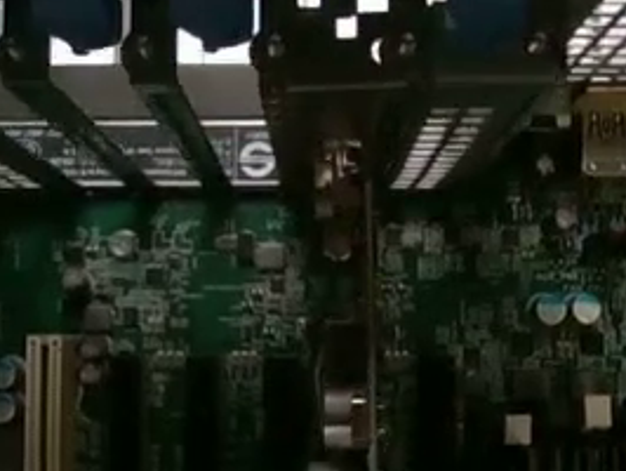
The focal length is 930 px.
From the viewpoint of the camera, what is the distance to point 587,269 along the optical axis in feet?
0.83

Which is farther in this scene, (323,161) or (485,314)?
(485,314)

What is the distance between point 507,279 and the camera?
0.25 m

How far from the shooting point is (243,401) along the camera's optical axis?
0.25 meters

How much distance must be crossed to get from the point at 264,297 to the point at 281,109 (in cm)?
9.8

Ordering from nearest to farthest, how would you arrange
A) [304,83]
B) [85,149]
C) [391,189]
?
[304,83], [85,149], [391,189]

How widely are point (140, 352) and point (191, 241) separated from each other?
33 millimetres

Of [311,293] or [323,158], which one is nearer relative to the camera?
[323,158]

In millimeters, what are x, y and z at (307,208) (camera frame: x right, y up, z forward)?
(-2, 7, 254)

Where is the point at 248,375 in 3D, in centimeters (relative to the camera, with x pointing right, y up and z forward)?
(-1.7, -3.8, 24.8)

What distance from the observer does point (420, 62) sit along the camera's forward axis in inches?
5.74

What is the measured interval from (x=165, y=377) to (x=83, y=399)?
0.02m

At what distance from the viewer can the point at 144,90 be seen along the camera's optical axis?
152 millimetres

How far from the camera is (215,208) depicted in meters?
0.25

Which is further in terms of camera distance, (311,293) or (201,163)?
(311,293)

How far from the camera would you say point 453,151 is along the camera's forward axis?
19.5 centimetres

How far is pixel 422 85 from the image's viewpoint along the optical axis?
147 mm

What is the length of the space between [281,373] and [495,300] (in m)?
0.06

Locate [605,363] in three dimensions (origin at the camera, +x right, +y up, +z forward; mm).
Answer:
(79, -35, 249)

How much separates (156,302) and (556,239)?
4.32 inches

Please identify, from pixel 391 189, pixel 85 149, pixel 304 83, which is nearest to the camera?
pixel 304 83

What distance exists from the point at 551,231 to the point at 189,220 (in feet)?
0.32

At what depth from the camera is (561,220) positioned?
24.3cm
